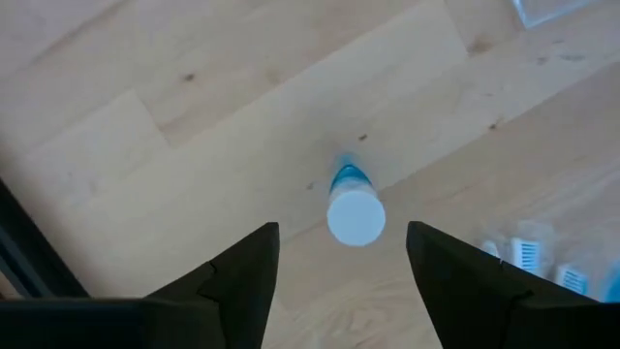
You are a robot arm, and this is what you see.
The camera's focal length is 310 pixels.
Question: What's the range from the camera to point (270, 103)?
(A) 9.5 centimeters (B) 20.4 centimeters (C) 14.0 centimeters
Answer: B

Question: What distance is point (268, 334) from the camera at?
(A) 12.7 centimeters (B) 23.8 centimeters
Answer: B

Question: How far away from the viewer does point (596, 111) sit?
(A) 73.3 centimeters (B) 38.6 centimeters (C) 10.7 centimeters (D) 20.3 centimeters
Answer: D

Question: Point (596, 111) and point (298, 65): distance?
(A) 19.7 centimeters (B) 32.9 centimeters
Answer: A

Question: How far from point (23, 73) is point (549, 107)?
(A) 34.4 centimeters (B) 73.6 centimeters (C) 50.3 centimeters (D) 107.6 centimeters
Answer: A

